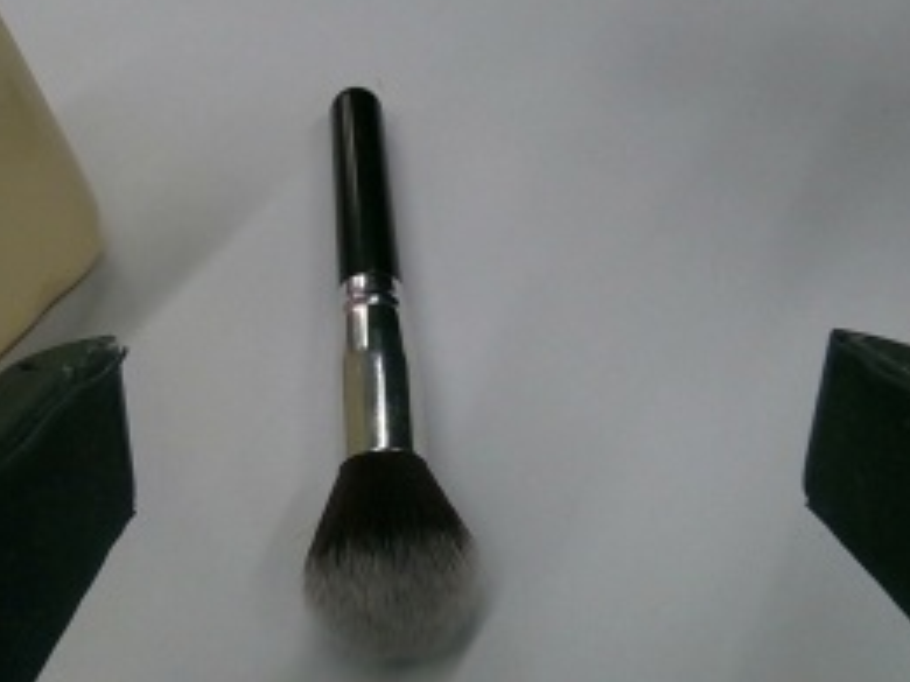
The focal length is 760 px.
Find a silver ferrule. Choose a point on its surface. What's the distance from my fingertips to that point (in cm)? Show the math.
Where the fingertips would meet: at (454, 372), depth ≈ 11.4 cm
Silver ferrule: at (376, 358), depth ≈ 18.0 cm
Forward = object depth − fingertip depth = 18.0 − 11.4 = 6.6 cm
Right of the fingertips ≈ -1.3 cm
Down from the fingertips ≈ 0.1 cm
Straight-line distance = √(forward² + right² + down²) = √(6.6² + (-1.3)² + 0.1²) = 6.7 cm
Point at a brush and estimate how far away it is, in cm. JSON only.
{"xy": [390, 557], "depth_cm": 14.2}
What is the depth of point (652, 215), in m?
0.218
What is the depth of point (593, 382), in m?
0.188
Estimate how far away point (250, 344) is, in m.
0.200
